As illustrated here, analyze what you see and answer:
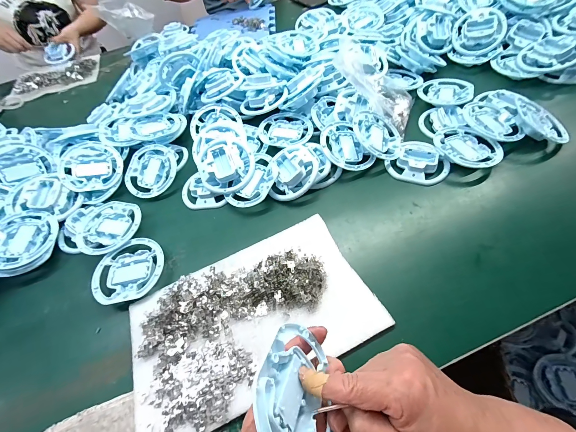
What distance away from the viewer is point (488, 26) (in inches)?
23.51

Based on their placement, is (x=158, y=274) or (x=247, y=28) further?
(x=247, y=28)

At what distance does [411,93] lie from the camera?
22.43 inches

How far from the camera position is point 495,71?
1.977ft

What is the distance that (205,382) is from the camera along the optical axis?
0.303 metres

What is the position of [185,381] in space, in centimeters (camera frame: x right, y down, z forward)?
(-11.9, 19.2, 30.6)

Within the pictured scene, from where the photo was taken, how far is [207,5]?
1228 millimetres

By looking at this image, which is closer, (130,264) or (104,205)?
(130,264)

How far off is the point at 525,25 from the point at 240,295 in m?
0.848

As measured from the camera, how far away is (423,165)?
453 millimetres

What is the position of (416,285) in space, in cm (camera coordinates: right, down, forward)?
(17.5, 9.5, 35.9)

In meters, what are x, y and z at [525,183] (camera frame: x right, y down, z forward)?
(0.397, -0.054, 0.441)

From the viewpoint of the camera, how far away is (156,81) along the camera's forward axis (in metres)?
0.663

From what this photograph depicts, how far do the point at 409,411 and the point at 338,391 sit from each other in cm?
5.1

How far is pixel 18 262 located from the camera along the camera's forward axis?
418mm

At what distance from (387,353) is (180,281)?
0.284 metres

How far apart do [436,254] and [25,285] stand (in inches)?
24.83

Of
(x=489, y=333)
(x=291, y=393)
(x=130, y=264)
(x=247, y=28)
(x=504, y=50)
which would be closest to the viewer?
(x=291, y=393)

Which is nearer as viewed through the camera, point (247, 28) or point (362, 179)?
point (362, 179)

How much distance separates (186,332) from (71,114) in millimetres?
927

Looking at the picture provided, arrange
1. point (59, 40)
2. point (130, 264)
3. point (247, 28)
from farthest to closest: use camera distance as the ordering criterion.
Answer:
point (59, 40)
point (247, 28)
point (130, 264)

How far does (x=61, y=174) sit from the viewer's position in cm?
50.3

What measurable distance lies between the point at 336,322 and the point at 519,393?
21.08 inches
